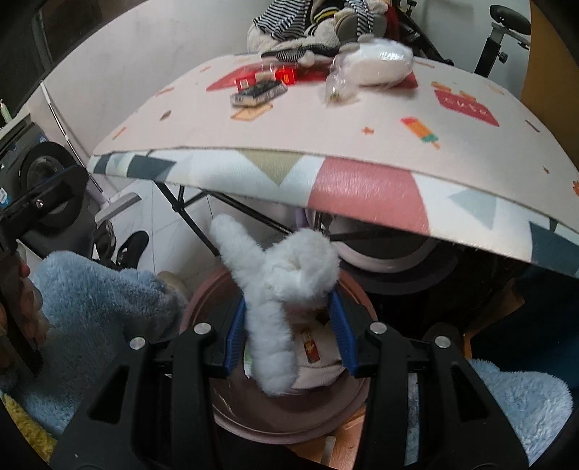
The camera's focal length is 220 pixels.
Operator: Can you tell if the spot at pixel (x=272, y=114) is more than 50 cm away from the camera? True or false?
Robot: false
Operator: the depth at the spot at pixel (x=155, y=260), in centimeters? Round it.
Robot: 77
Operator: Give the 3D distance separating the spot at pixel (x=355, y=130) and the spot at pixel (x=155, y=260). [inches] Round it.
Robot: 34
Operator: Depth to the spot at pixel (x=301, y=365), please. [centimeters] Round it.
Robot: 37
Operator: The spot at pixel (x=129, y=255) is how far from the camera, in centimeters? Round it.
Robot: 75
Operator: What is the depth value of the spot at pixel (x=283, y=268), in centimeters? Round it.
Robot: 11
